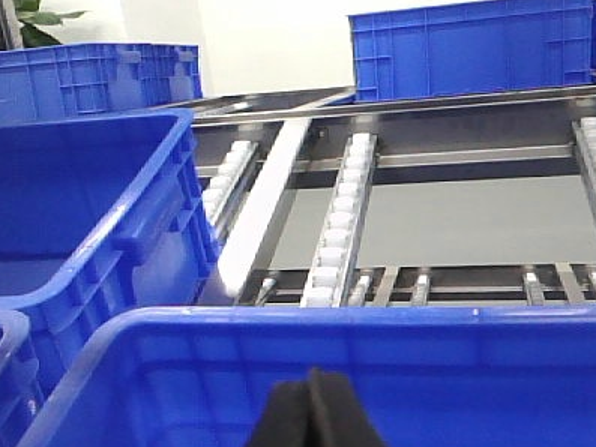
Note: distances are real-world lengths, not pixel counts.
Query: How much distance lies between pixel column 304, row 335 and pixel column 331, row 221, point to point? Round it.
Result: approx. 40 cm
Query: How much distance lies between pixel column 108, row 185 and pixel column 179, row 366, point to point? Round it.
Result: approx. 37 cm
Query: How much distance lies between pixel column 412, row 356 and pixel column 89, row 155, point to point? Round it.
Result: approx. 46 cm
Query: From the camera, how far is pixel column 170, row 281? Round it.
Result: approx. 63 cm
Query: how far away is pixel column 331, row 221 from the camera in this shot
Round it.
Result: approx. 79 cm
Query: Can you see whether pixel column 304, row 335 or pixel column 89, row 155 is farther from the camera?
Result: pixel column 89, row 155
